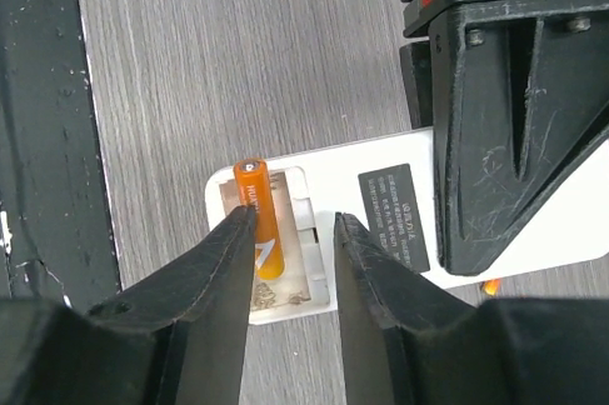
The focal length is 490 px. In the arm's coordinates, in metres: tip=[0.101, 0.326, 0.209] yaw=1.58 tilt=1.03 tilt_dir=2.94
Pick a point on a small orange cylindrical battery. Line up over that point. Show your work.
Small orange cylindrical battery: at (251, 173)
Where the gripper would land: (283, 218)
Offset right in the picture ≈ -0.011 m
Offset up in the picture ≈ 0.014 m
Picture right, in the arm's axes = (cos(yaw), sin(yaw)) = (cos(1.58), sin(1.58)) = (-0.009, 1.000)
Picture up, in the arm's axes = (-sin(yaw), cos(yaw)) = (-1.000, -0.009)
Move = offset right × picture right + offset up × picture up = -0.011 × (-0.009, 1.000) + 0.014 × (-1.000, -0.009) = (-0.014, -0.011) m
Goal = tip + move = (0.101, 0.326) + (-0.014, -0.011) = (0.087, 0.315) m
Length of the move = √((-0.014)² + (-0.011)²) = 0.018 m
Already lined up (within 0.02 m)? 0.018 < 0.02, so yes
